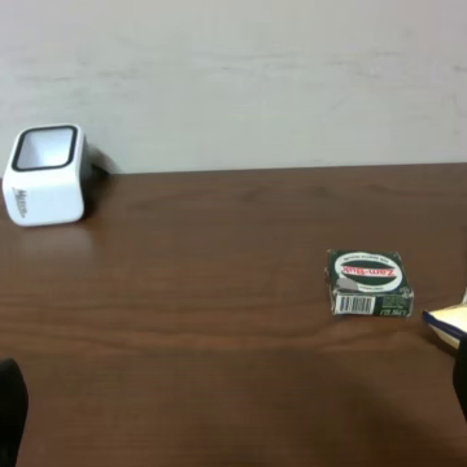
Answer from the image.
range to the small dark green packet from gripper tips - 27 centimetres
